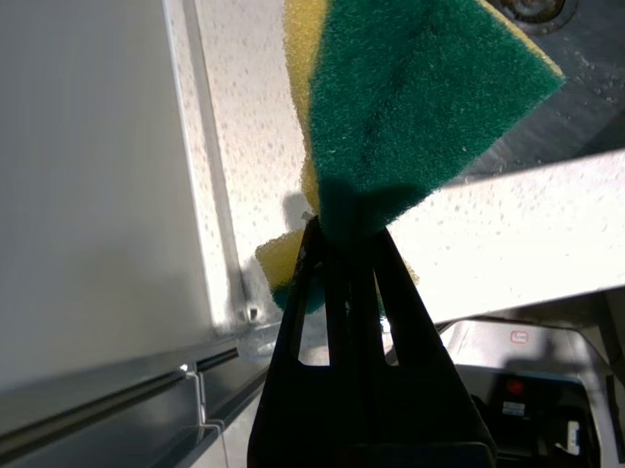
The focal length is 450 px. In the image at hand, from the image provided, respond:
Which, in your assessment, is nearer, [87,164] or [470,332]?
[87,164]

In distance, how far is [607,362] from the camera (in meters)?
1.014

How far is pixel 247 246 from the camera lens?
14.22 inches

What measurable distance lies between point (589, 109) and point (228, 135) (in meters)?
0.470

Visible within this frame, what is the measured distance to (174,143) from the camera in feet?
1.001

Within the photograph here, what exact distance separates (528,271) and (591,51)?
428mm

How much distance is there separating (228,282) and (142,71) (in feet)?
0.474

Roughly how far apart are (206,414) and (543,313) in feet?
2.999

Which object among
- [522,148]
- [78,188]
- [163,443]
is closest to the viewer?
[78,188]

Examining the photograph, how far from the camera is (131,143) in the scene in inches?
9.13

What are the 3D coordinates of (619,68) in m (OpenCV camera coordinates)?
(0.395, -0.214, 0.591)

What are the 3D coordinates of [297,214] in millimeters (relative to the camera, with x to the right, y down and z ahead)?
(-12, -15, 364)

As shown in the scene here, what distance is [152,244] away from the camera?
9.11 inches

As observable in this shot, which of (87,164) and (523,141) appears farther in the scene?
(523,141)

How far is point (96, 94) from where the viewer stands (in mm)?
202

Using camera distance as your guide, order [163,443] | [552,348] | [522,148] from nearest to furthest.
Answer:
[163,443]
[522,148]
[552,348]

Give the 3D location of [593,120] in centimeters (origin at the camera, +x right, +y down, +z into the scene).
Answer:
(35.3, -14.3, 57.5)

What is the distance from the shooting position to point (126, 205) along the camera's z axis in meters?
0.211

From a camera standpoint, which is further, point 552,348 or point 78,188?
point 552,348

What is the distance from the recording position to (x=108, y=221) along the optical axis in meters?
0.189

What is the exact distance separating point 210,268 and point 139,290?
0.107 metres

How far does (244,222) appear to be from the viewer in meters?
0.367

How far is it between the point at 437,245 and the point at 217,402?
25.5 cm
